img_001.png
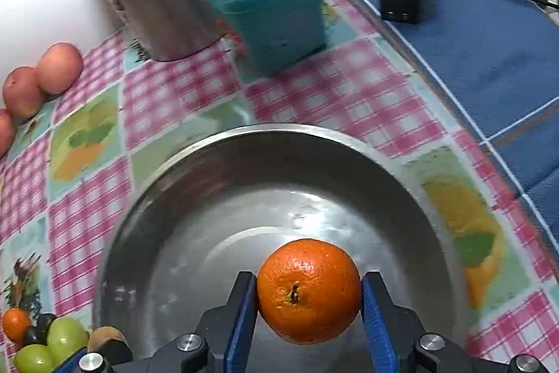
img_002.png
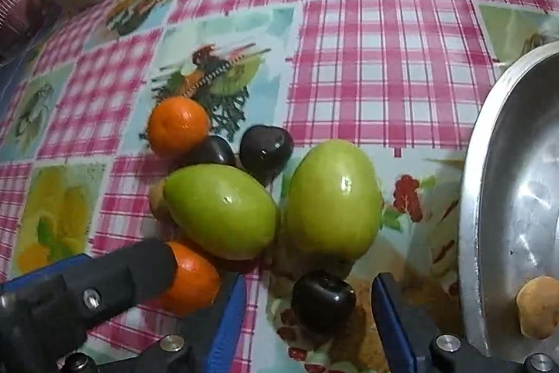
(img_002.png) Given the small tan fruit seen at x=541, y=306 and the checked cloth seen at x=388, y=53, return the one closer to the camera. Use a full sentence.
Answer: In the comparison between the small tan fruit seen at x=541, y=306 and the checked cloth seen at x=388, y=53, the closer to the camera is the small tan fruit.
